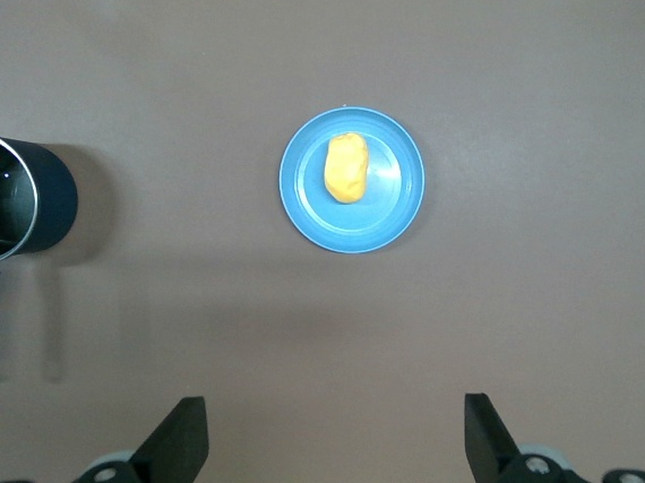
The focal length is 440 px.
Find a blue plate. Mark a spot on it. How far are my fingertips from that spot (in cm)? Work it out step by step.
Where the fingertips would meet: at (336, 402), depth ≈ 16.4 cm
Blue plate: at (363, 226), depth ≈ 61.8 cm
Ahead = object depth - fingertip depth = 61.8 - 16.4 = 45.4 cm
Right of the fingertips ≈ 0.9 cm
Down from the fingertips ≈ -8.2 cm
Total distance = √(ahead² + right² + down²) = √(45.4² + 0.9² + (-8.2)²) = 46.1 cm
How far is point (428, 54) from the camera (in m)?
0.596
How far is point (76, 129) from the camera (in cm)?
61.9
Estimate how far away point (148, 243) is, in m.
0.634
